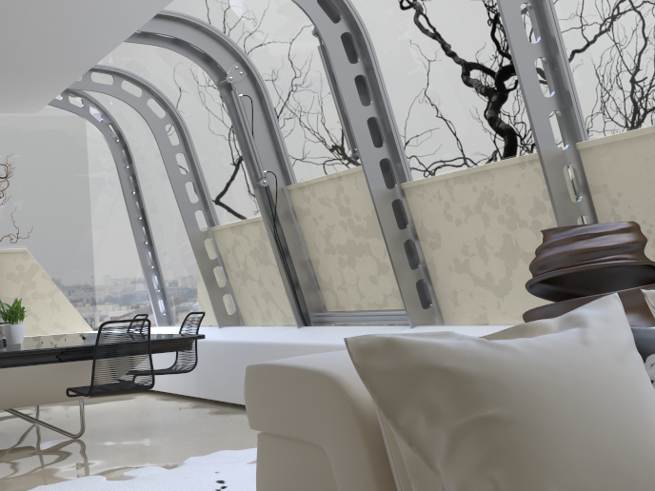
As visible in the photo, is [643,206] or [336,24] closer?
[643,206]

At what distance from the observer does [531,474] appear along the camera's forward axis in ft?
4.36

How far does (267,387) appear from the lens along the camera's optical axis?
6.42 feet

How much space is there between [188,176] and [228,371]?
2.02 meters

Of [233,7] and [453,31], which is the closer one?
[453,31]

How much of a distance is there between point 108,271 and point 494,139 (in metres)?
6.04

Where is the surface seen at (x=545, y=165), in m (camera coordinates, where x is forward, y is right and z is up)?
(4.53, 1.17, 0.43)

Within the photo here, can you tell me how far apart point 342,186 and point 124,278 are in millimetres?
4425

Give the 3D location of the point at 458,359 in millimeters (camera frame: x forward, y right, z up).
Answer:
(1467, 229, -199)

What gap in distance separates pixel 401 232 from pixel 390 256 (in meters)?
0.19

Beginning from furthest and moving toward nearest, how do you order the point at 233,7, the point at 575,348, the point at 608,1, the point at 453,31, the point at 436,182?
the point at 233,7
the point at 436,182
the point at 453,31
the point at 608,1
the point at 575,348

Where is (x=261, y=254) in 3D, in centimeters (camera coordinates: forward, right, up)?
(782, -61, -9)

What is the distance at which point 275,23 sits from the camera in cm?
638

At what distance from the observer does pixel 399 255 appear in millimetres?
5880

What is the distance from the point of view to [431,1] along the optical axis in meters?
5.23

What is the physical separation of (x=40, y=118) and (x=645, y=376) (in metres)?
8.63

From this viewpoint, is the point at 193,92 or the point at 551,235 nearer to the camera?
the point at 551,235

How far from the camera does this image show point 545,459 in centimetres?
134

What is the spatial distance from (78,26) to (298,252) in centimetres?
252

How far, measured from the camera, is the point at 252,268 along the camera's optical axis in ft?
26.4

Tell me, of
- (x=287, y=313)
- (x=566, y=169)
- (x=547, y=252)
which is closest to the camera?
(x=547, y=252)

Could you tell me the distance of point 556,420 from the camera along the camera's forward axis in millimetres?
1377

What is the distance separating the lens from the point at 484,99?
5140 millimetres
